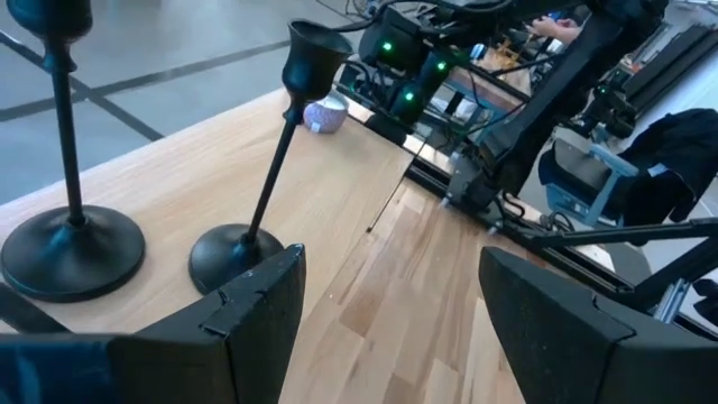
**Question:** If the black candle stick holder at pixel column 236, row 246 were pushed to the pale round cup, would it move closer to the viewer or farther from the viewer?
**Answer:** farther

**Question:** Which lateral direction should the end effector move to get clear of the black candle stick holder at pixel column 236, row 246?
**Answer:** right

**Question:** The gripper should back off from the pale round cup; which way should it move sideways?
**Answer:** right

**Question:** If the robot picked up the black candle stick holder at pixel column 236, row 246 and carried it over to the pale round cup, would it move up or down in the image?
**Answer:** up

